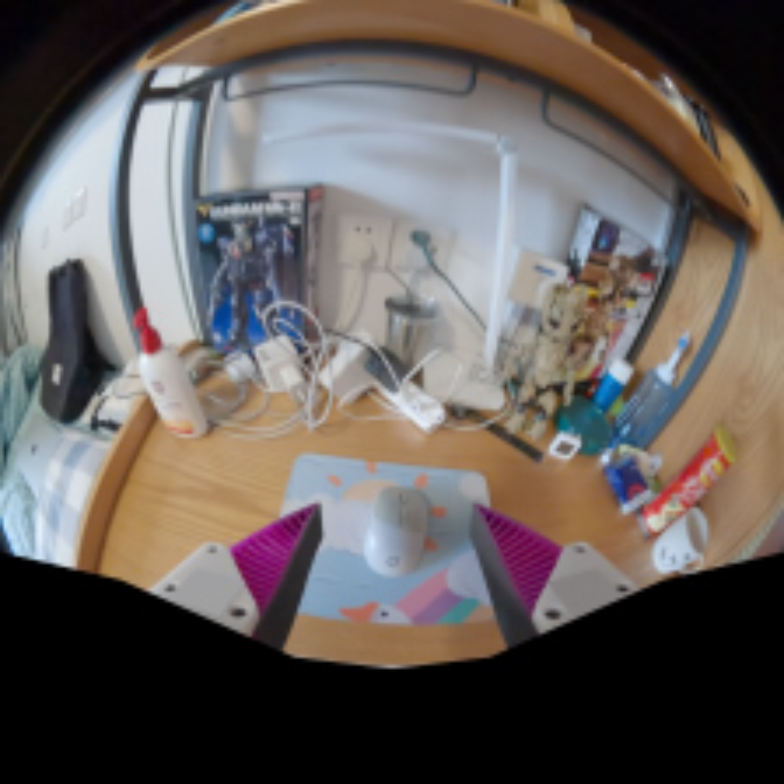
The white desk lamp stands 15.7 inches high.
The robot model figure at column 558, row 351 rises 8.8 inches from the tabletop.
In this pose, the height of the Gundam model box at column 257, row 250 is 11.5 inches.
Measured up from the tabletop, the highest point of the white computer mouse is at 2.6 inches.
